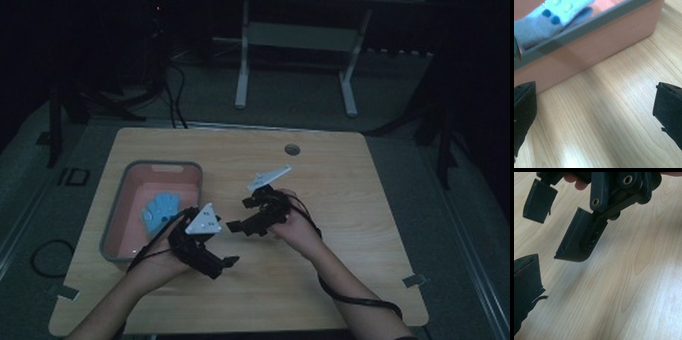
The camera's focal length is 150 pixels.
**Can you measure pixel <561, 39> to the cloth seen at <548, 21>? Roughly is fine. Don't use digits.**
Six centimetres

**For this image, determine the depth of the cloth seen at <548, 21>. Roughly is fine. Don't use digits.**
Twenty centimetres

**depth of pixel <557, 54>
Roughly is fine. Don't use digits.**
Eighteen centimetres

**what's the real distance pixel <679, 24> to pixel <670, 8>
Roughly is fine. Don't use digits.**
Four centimetres

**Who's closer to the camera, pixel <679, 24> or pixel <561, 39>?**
Pixel <561, 39>

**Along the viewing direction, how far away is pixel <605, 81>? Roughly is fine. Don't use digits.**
Twenty-two centimetres

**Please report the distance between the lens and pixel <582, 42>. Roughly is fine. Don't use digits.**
Eighteen centimetres

